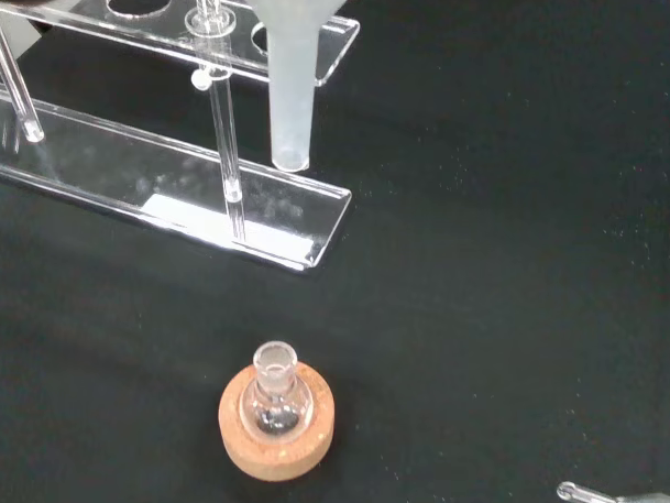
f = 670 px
If you measured from the camera, would the point at (x=359, y=170) or the point at (x=346, y=421) be closer?
Answer:
The point at (x=346, y=421)
At what distance from the camera does the point at (x=329, y=155) appear? No need to be exact.
Answer:
26 inches
Camera distance of the point at (x=352, y=325)? No need to be exact.
Answer:
21 inches
the depth at the point at (x=33, y=361)? No need to be exact.
Answer:
20 inches
Looking at this photo, what's the depth of the point at (x=358, y=404)? No need to be exact.
Answer:
19 inches
